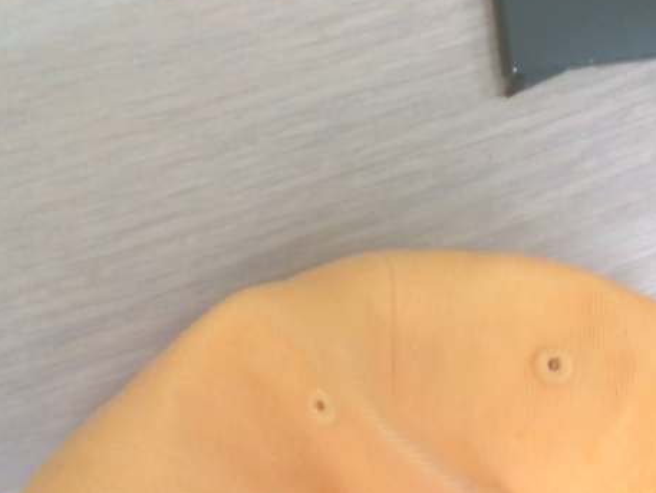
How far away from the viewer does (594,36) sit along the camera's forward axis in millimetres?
224

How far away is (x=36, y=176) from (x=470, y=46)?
4.60 inches

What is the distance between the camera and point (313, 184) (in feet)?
0.748

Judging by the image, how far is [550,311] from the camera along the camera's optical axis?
0.631 feet

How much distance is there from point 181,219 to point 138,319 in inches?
1.11

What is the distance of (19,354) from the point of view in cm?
22.7

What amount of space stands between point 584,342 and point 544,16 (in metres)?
0.087

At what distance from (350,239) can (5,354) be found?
0.093m

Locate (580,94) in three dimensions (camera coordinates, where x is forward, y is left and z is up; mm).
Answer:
(230, -68, 41)

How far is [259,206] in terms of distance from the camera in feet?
0.747

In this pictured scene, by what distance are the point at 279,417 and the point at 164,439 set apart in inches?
0.96

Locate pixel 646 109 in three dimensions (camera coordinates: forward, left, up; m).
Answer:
(0.231, -0.086, 0.037)

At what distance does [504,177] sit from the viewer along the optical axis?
0.230 metres

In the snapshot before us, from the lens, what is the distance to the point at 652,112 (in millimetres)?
231

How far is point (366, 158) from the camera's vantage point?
0.228 metres

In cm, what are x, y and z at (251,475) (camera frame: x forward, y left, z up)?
(18.6, 1.6, -4.8)

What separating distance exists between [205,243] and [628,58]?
121 mm

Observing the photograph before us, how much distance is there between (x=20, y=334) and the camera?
22.7 cm
